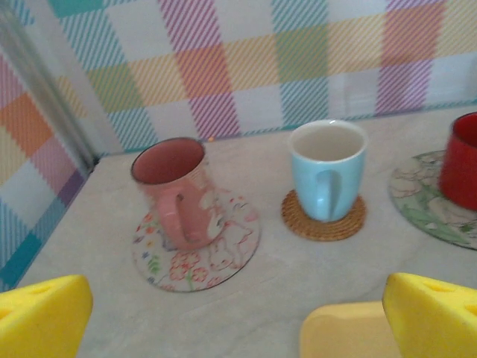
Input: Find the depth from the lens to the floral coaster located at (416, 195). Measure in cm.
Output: Around 37.2cm.
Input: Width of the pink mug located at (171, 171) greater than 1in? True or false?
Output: True
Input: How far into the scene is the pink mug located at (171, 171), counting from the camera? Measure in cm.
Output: 35.3cm.
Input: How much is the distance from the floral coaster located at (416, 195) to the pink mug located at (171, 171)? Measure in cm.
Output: Estimated: 31.0cm.
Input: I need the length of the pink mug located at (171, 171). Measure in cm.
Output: It's 13.9cm long.
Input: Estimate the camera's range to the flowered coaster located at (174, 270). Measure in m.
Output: Roughly 0.355m.
